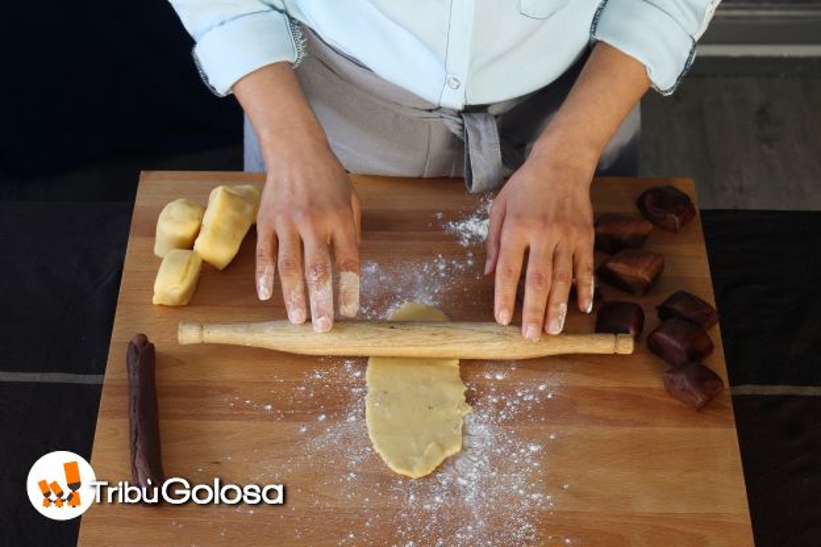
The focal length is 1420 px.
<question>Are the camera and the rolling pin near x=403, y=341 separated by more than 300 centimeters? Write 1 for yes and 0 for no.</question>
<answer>0</answer>
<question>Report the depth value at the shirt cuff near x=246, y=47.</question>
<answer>133.7 centimeters, roughly.</answer>
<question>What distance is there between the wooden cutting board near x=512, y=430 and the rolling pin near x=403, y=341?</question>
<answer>It's about 12.9 centimeters.</answer>
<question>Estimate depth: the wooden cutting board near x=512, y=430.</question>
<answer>That's 128.0 centimeters.</answer>
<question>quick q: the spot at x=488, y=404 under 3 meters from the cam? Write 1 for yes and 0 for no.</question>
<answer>1</answer>
